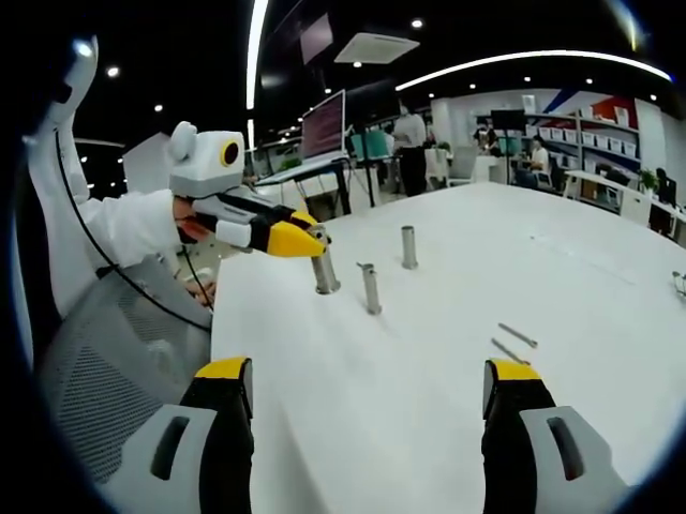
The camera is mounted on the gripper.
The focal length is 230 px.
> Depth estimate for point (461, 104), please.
4.156 meters, roughly.
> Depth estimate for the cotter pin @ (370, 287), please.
0.253 meters, roughly.
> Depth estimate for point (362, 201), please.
2.080 meters, roughly.
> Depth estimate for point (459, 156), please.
2.021 meters, roughly.
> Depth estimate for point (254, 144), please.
4.288 meters, roughly.
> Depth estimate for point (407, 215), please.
0.599 meters, roughly.
